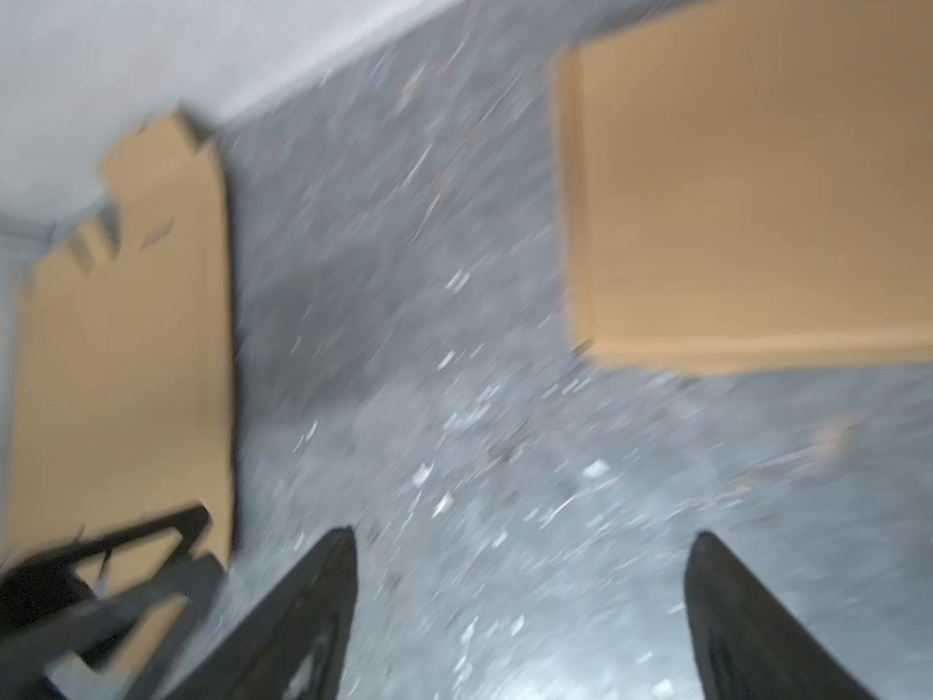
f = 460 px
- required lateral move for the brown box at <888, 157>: Right
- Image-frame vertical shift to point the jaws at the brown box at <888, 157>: Up
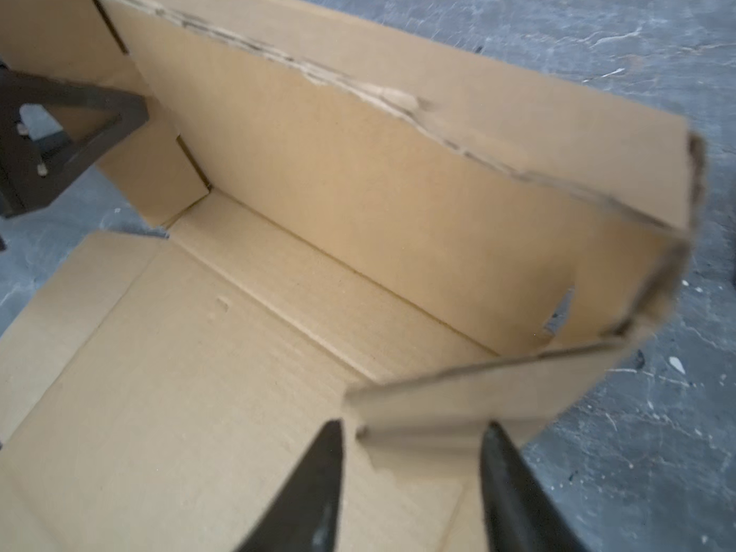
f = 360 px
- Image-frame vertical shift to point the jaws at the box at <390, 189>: Up
